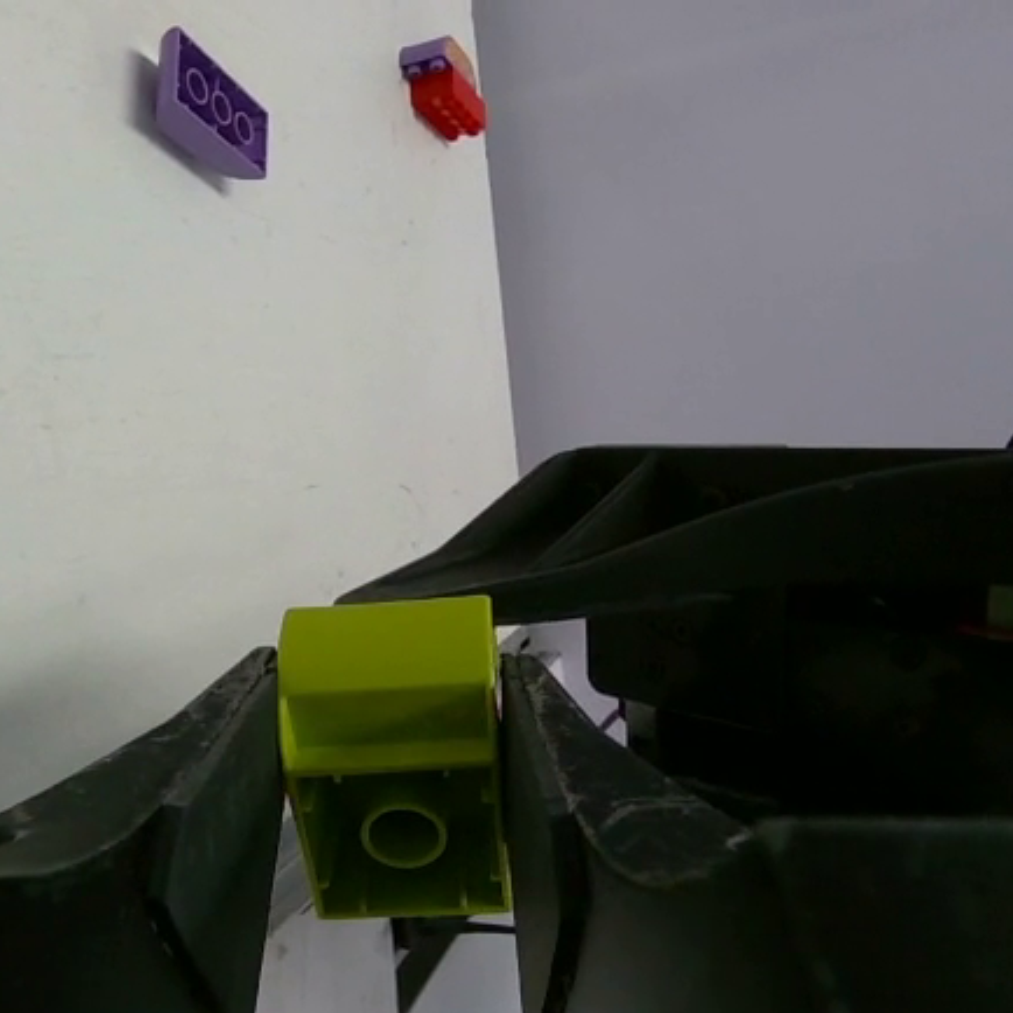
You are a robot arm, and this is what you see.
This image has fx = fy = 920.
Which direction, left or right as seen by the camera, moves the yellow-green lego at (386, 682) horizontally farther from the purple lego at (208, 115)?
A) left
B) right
B)
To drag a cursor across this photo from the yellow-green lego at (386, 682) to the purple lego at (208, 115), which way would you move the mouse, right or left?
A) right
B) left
B)
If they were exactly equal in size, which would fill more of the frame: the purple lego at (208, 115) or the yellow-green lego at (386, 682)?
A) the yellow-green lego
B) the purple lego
A)
